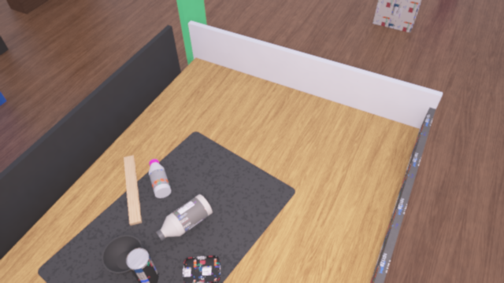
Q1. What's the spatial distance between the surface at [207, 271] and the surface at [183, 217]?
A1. approximately 159 millimetres

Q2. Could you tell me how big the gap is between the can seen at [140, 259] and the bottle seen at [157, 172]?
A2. approximately 221 millimetres

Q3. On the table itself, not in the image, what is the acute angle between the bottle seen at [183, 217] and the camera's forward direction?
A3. approximately 51 degrees

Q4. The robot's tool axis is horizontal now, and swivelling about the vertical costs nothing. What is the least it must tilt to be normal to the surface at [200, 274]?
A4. approximately 90 degrees

